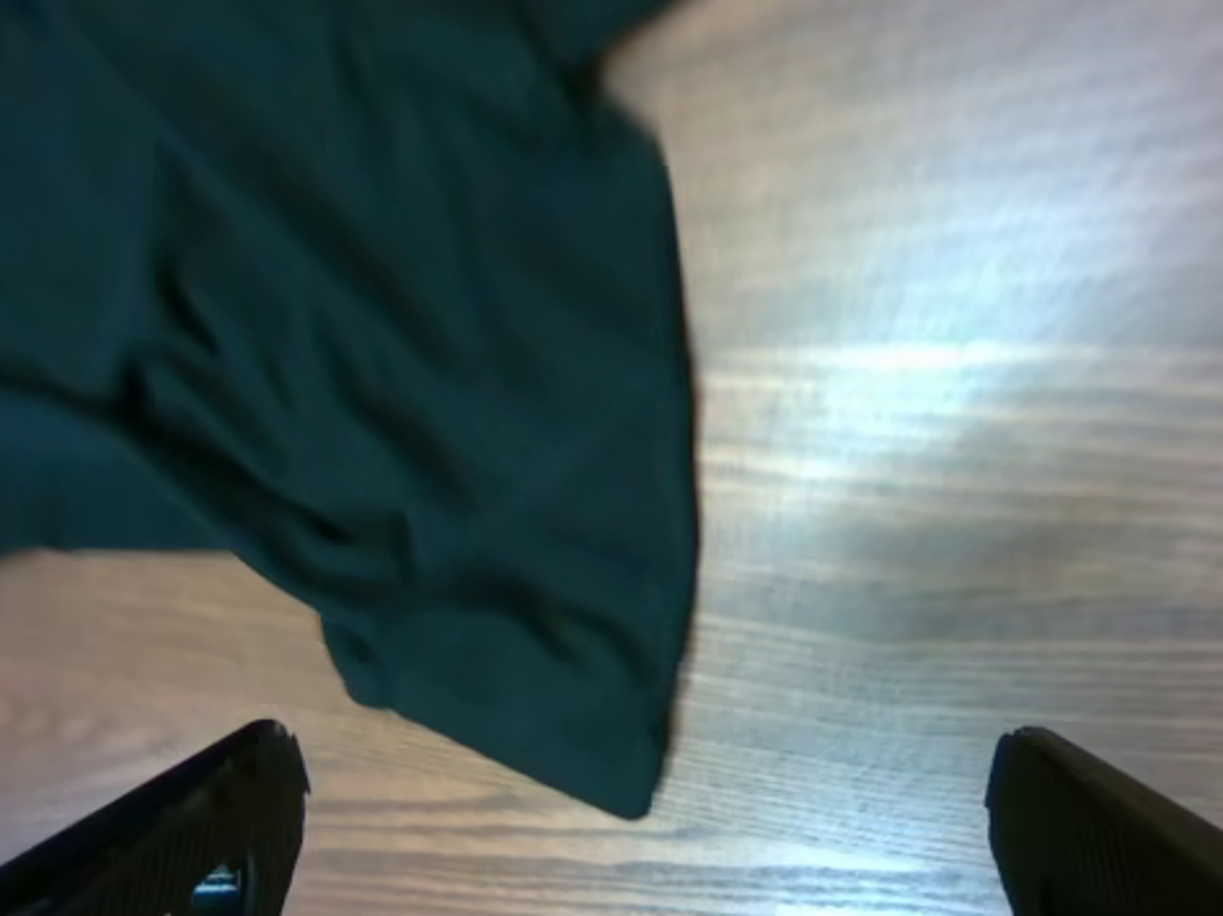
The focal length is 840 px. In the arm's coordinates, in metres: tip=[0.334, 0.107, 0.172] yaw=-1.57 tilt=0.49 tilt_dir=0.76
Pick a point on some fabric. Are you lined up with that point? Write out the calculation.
Fabric: pixel (252, 260)
Where the gripper would land: (847, 529)
Offset right in the picture ~ -0.234 m
Offset up in the picture ~ 0.095 m
Picture right, in the arm's axes = (cos(yaw), sin(yaw)) = (cos(-1.57), sin(-1.57)) = (0.001, -1.000)
Picture up, in the arm's axes = (-sin(yaw), cos(yaw)) = (1.000, 0.001)
Move = offset right * picture right + offset up * picture up = -0.234 * (0.001, -1.000) + 0.095 * (1.000, 0.001) = (0.095, 0.234) m
Target = tip + move = (0.334, 0.107) + (0.095, 0.234) = (0.429, 0.341) m
Distance to move = sqrt(0.095**2 + 0.234**2) = 0.253 m
Lined up (within 0.02 m)? 0.253 >= 0.02, so no
